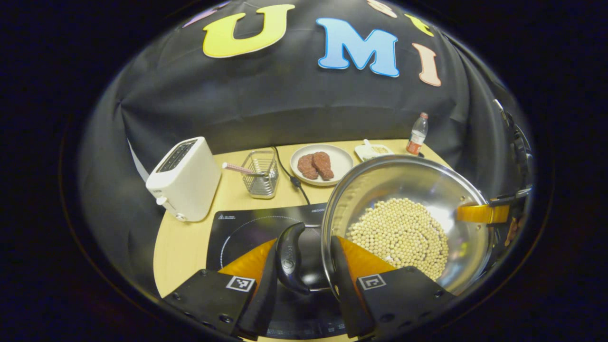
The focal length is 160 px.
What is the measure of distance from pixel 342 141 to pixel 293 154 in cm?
25.0

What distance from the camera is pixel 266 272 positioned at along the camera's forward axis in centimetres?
8.0

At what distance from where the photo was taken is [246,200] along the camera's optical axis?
16.02 inches

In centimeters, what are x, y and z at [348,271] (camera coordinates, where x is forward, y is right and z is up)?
(7.6, 2.9, -7.4)

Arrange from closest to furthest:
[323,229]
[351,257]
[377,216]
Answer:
[351,257] < [323,229] < [377,216]

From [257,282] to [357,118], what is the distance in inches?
25.83

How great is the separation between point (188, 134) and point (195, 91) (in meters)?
0.21

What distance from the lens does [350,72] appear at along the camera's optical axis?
1.414ft

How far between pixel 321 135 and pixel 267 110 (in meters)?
0.25

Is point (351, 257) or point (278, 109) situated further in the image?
point (278, 109)

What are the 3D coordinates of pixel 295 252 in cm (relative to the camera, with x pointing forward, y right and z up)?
(11.0, -0.7, -7.6)

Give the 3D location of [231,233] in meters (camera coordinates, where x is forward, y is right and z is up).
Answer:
(0.261, -0.149, -0.143)

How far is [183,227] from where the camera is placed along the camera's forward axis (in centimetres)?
31.0

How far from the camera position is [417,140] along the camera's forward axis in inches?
18.38

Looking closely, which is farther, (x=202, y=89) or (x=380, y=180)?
(x=202, y=89)

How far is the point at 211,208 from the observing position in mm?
378

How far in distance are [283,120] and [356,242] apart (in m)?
0.51

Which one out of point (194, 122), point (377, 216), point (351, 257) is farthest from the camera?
point (194, 122)

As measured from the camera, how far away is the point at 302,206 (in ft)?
1.06

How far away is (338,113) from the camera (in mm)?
548

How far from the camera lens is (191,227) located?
1.033 ft

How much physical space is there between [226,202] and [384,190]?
0.41m

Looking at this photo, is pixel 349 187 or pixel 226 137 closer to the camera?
pixel 349 187
